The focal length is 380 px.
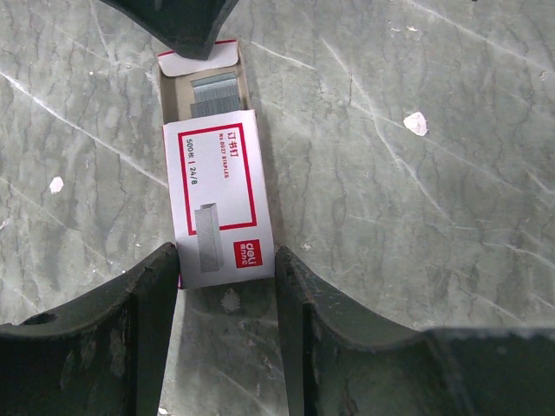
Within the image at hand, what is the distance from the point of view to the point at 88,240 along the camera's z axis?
157 millimetres

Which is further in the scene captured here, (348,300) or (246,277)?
(246,277)

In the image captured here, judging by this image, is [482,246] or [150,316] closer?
[150,316]

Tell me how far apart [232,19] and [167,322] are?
0.136m

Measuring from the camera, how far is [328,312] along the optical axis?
0.281 ft

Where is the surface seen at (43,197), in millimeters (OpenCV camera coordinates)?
(-106, -5, 160)

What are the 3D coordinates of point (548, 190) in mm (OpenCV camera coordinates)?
(106, -7, 157)

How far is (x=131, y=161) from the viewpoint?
0.162 m

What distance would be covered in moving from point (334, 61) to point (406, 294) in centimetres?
10.2

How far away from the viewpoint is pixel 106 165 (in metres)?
0.162

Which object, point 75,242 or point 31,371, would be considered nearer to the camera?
point 31,371

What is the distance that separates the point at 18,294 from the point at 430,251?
0.575ft

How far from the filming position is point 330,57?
16.8 cm

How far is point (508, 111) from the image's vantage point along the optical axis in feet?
0.532

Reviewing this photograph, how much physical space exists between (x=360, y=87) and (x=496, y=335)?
0.476 ft

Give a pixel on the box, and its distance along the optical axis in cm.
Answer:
(218, 172), 14.9 cm

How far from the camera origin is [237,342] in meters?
0.149

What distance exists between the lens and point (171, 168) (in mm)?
149
